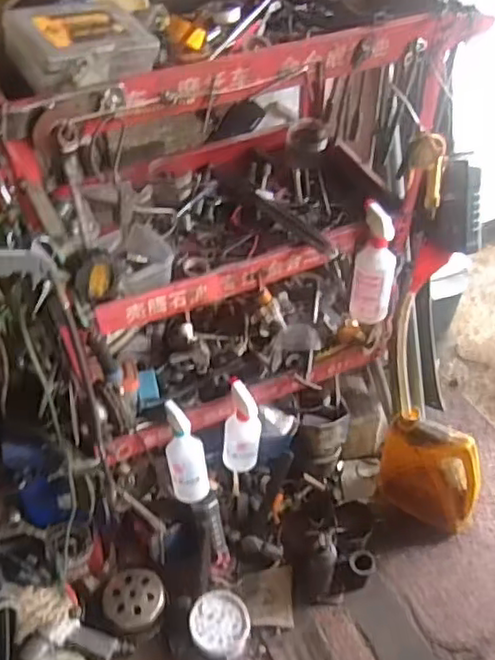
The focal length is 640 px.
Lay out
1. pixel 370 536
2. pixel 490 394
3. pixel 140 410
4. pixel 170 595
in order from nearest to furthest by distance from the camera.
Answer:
1. pixel 140 410
2. pixel 170 595
3. pixel 370 536
4. pixel 490 394

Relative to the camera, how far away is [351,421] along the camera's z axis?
154.3 cm

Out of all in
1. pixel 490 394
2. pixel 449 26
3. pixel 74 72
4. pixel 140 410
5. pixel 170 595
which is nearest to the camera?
pixel 74 72

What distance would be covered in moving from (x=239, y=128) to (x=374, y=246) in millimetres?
380

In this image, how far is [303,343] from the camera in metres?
1.32

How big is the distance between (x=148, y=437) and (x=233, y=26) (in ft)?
2.35

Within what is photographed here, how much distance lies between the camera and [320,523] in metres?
1.44

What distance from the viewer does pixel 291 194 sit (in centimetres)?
124.5

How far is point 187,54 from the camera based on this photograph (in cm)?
91.7

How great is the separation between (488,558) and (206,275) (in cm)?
93.1

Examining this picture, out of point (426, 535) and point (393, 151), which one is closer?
point (393, 151)

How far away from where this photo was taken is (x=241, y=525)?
1.45 meters

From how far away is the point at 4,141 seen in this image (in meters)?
0.76

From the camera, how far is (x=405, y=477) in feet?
4.67

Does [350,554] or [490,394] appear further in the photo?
[490,394]

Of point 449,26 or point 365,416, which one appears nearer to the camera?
point 449,26

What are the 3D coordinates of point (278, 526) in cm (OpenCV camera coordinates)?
(7.2, 45.6, 147.6)

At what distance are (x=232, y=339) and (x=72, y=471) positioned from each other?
0.41 metres

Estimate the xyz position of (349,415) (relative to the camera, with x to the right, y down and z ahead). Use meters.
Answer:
(0.240, 0.203, 1.520)

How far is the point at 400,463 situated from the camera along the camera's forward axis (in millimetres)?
1412

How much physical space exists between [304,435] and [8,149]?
98.3 centimetres

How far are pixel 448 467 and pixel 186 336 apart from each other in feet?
2.02

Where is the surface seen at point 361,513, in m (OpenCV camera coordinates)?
(0.261, 0.422, 1.465)
